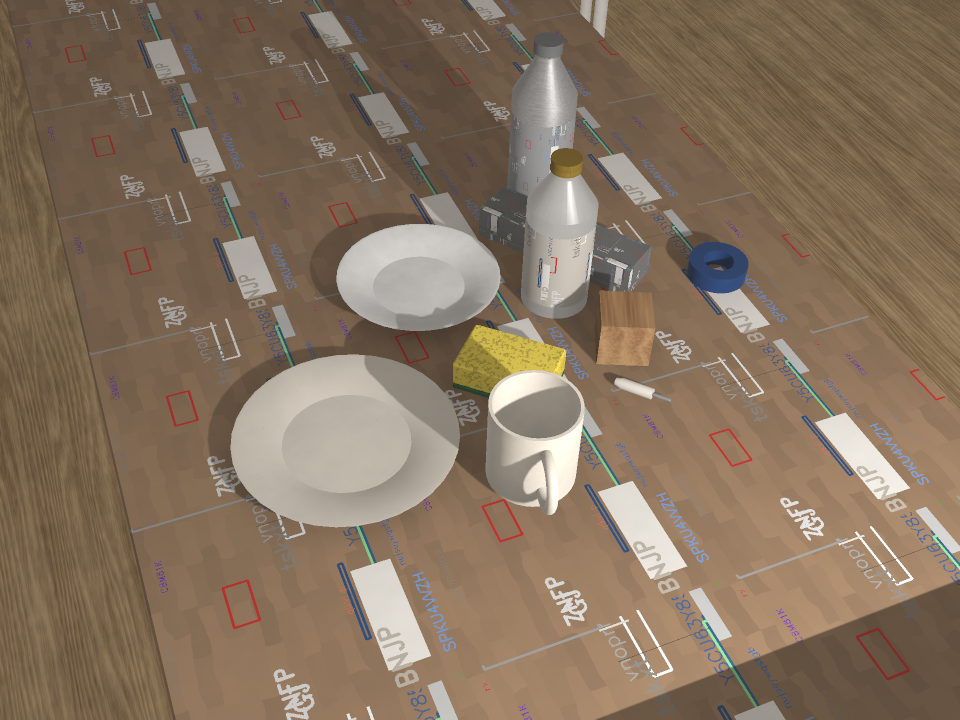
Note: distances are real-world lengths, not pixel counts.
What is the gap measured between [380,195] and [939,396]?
630mm

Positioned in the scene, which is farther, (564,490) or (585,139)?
(585,139)

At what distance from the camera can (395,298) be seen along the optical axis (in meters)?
1.146

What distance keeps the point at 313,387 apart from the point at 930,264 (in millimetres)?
1698

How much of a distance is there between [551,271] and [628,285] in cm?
10.1

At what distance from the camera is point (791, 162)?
2.576m

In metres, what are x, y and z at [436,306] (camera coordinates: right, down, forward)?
(-0.044, -0.054, 1.139)

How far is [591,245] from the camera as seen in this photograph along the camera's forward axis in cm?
109.2

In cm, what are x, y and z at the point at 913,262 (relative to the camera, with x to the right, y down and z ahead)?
(90.3, -20.3, 233.1)

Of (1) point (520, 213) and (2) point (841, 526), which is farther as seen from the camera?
(1) point (520, 213)

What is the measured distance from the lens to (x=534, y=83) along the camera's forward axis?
3.761 feet

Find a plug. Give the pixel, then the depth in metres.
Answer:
[638, 389], 1.056 metres

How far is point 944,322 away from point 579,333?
1.354 meters

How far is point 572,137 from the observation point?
1199mm

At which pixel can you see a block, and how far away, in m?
[624, 328], 1.057 m

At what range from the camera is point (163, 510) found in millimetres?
955

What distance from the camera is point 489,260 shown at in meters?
1.171

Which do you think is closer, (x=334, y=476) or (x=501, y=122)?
(x=334, y=476)

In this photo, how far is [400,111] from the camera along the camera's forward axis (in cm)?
139.9
